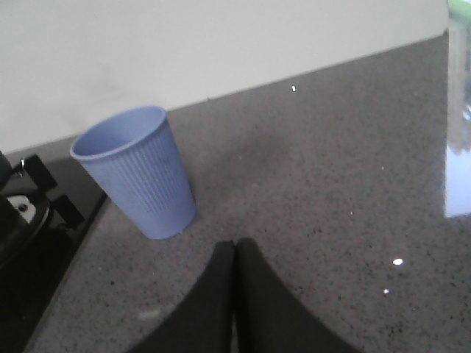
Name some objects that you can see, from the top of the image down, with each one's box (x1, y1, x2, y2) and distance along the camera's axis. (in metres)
blue plastic cup: [70, 107, 196, 239], 0.268 m
black pan: [0, 189, 49, 268], 0.398 m

